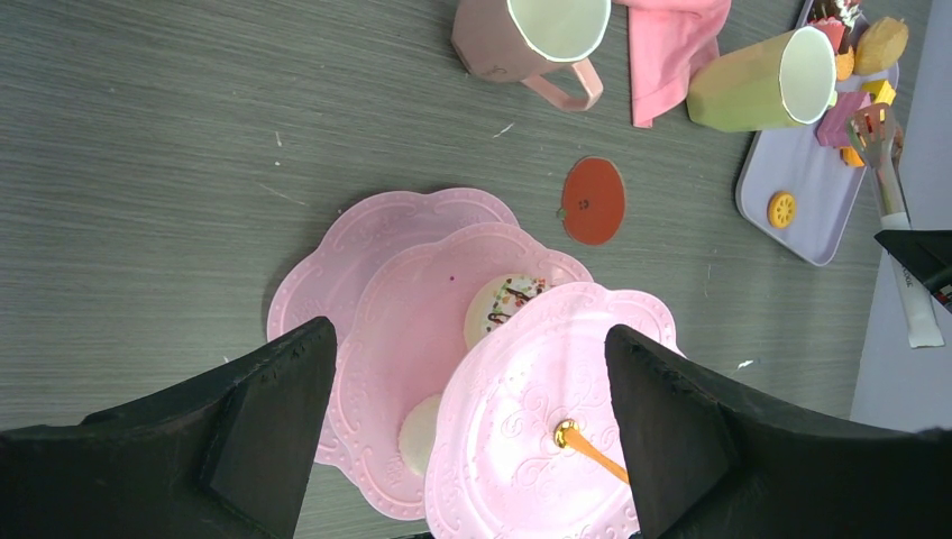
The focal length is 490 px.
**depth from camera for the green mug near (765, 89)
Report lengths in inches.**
16.8 inches

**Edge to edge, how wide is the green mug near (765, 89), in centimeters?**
7.9 centimeters

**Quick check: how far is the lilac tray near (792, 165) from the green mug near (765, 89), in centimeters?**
22.7 centimeters

